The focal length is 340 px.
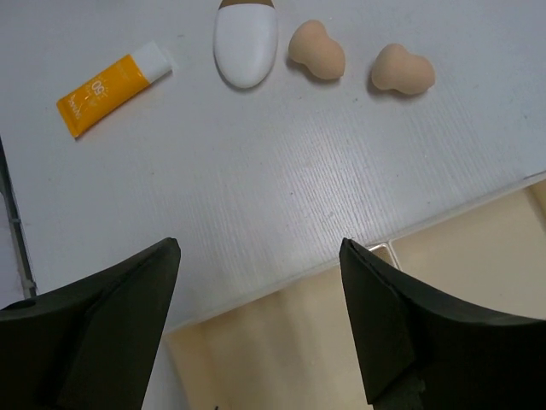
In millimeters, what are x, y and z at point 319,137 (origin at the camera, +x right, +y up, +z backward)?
(43, 69, -314)

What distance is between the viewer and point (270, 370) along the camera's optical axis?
0.931 ft

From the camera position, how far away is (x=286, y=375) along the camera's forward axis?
0.28 m

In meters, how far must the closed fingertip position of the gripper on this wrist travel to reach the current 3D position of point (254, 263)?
0.15

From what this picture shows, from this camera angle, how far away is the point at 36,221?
31.4cm

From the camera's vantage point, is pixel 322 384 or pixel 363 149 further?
pixel 363 149

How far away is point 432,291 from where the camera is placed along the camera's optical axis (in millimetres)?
89

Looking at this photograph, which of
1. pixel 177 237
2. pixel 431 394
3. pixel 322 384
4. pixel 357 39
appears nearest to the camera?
pixel 431 394

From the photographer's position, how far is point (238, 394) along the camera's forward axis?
28.2 centimetres

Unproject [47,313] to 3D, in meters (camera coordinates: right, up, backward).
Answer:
(-0.045, -0.021, -0.066)

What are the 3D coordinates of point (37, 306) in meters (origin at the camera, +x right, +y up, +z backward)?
(-0.052, -0.021, -0.073)

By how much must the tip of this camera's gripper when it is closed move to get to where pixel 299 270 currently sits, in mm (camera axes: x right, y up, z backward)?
(29, -37, -148)

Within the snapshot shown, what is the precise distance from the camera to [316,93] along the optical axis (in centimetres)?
32.1

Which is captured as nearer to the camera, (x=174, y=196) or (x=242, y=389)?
(x=242, y=389)

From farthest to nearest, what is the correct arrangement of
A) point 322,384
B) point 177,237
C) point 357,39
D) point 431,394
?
point 357,39 > point 177,237 > point 322,384 > point 431,394

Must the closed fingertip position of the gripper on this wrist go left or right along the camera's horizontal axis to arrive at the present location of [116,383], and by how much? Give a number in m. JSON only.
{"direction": "left", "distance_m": 0.037}

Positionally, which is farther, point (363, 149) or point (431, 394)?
point (363, 149)

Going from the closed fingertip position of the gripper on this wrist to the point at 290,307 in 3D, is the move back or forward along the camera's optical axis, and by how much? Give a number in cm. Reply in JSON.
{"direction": "forward", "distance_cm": 14.1}

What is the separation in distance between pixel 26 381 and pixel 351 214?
27.0 centimetres

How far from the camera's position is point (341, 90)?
320 mm

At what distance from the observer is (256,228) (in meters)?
0.30

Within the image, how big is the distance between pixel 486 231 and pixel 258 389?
0.24 metres

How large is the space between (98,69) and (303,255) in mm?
275

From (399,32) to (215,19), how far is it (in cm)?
18.5

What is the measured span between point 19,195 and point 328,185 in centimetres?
29.5

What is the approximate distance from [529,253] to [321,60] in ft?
0.82

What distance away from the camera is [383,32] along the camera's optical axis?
327 millimetres
